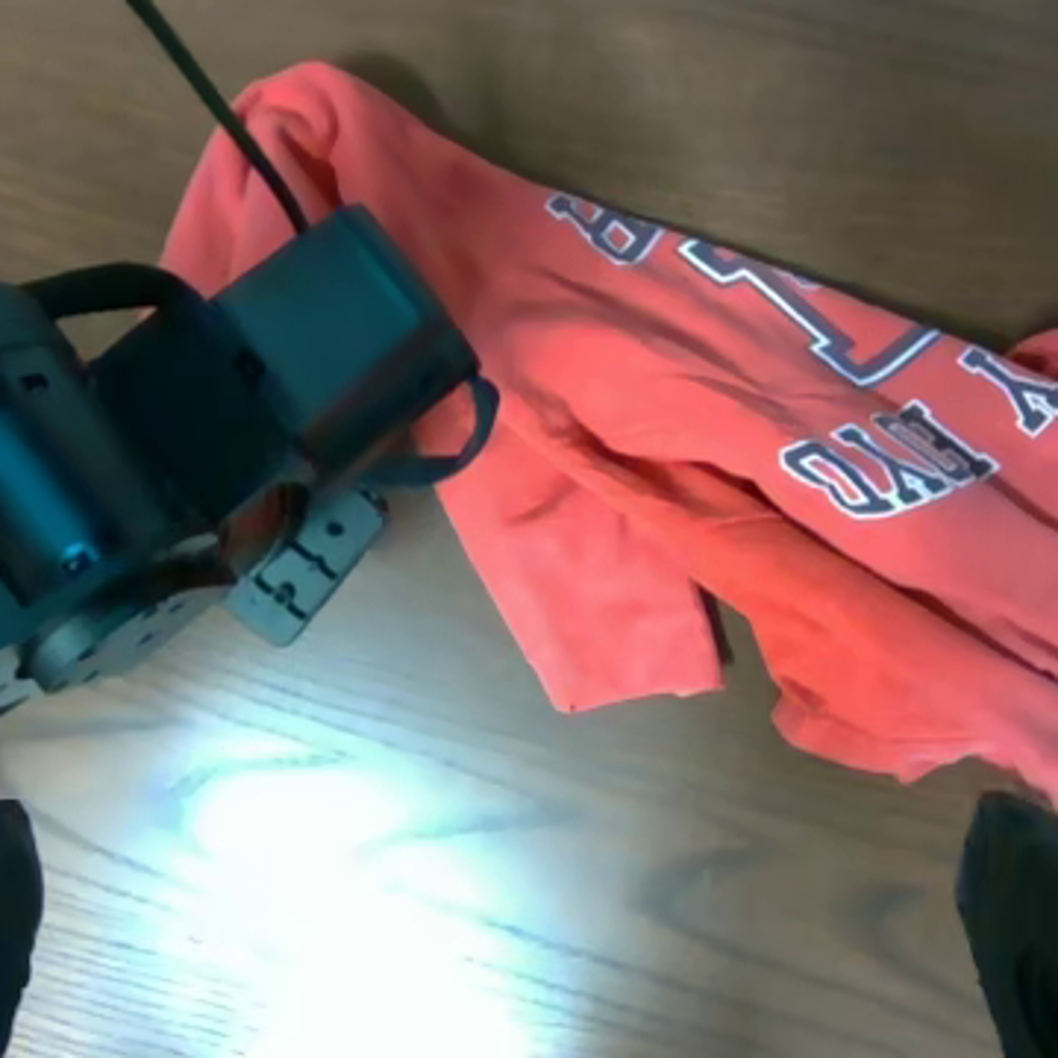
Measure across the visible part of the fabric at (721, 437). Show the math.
True size ≈ 20.1 cm
Edge pixels: (649, 695), (770, 265)
Apparent size = √((770 - 649)² + (695 - 265)²) = 447 px
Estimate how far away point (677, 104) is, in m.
0.448
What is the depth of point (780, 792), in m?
0.438
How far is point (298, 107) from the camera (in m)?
0.420
